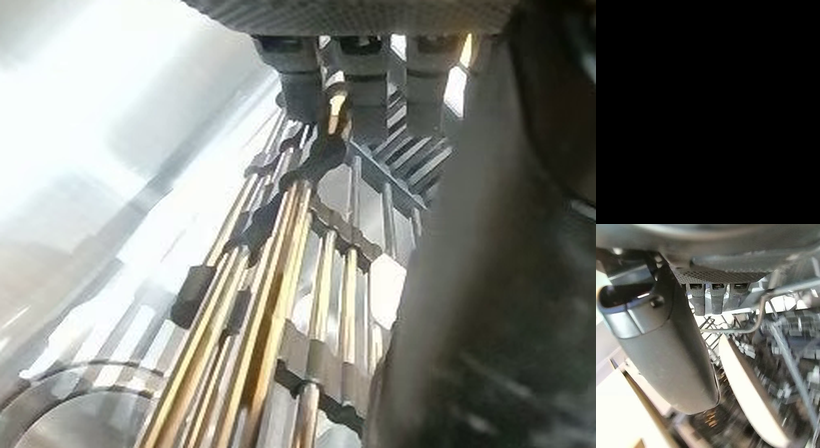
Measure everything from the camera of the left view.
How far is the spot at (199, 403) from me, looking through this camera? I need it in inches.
approx. 4.6 inches
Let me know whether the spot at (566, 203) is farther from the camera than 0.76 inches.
yes
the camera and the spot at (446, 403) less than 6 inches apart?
yes
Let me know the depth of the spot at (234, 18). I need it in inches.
approx. 2.9 inches
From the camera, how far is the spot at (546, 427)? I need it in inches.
approx. 2.4 inches
